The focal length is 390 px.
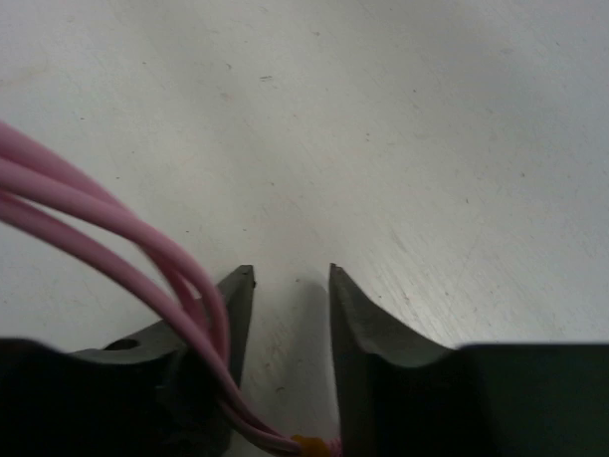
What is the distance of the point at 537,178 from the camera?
199 mm

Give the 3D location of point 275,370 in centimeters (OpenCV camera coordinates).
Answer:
(-1.1, 5.2, 14.1)

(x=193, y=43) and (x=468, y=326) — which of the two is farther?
(x=193, y=43)

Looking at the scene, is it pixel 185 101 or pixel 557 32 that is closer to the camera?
pixel 185 101

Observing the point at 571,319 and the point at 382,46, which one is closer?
the point at 571,319

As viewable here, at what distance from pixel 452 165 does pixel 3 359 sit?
7.58 inches

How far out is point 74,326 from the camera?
0.135 metres

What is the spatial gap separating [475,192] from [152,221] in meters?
0.148

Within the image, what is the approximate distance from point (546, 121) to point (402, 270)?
133 mm

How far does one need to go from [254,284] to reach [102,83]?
0.117 m

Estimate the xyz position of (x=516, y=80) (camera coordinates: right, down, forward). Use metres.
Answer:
(0.125, -0.087, 0.227)

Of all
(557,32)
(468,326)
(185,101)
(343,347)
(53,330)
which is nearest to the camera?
(343,347)

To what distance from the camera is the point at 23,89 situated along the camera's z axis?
16.9 centimetres

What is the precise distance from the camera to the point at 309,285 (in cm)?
15.6

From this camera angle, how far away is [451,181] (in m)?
0.189

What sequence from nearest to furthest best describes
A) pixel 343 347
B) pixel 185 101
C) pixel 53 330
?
1. pixel 343 347
2. pixel 53 330
3. pixel 185 101

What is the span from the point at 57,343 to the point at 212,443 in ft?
0.252

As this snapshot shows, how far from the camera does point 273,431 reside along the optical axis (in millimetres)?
129

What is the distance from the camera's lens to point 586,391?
0.032 meters

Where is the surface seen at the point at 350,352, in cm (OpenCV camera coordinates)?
(1.1, 2.9, 8.9)

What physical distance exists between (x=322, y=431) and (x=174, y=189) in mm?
110

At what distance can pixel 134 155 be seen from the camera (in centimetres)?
16.6

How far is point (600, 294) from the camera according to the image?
0.582ft
